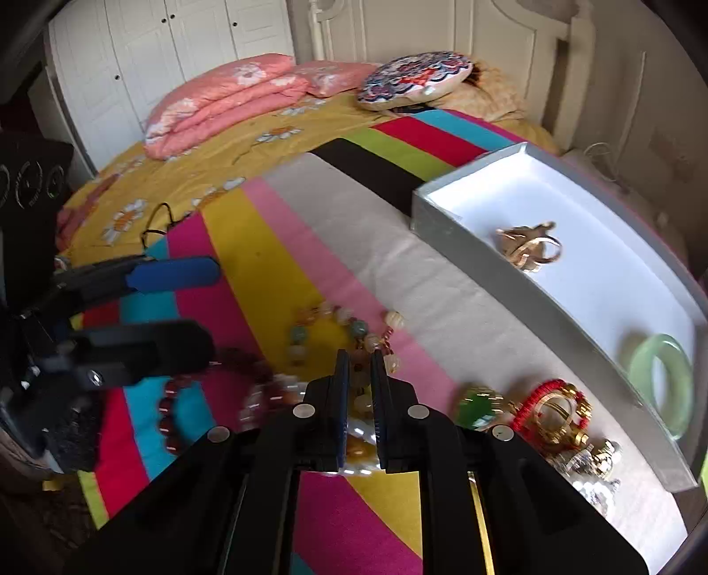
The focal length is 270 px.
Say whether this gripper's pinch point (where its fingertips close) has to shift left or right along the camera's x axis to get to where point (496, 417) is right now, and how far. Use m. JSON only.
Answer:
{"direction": "right", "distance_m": 0.064}

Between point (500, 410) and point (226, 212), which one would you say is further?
point (226, 212)

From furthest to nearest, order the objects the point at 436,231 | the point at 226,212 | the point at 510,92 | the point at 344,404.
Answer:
1. the point at 510,92
2. the point at 226,212
3. the point at 436,231
4. the point at 344,404

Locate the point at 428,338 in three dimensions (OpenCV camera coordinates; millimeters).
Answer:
(38, 24, 137)

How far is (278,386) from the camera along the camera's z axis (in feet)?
0.408

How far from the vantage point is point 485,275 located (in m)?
0.142

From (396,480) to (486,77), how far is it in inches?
39.29

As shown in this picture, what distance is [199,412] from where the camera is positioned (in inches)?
4.80

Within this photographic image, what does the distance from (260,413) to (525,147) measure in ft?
1.009

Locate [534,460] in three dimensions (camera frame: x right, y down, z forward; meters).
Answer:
(0.048, 0.045, 0.051)

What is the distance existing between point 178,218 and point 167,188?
224 millimetres

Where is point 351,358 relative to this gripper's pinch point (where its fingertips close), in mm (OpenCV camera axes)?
(-3, -4, 3)

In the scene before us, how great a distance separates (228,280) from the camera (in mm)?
173

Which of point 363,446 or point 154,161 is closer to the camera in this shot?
point 363,446

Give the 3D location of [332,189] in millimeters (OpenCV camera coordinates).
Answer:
(-20, -87, 219)

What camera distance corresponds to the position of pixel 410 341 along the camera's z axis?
0.450 feet

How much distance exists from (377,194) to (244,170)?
521 mm

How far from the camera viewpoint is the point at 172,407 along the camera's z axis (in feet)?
0.405

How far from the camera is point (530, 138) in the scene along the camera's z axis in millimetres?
574

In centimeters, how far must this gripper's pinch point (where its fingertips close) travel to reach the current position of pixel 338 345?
1.7

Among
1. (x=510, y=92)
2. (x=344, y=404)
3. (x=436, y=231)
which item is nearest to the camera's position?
(x=344, y=404)

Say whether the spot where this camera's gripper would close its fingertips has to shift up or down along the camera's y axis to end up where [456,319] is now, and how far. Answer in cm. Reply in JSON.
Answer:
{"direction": "up", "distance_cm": 2.2}

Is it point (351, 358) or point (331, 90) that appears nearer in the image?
point (351, 358)

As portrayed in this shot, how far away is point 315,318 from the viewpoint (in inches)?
5.90

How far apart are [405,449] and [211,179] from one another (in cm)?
72.0

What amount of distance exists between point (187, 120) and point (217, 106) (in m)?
0.124

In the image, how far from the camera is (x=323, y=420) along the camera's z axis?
0.257ft
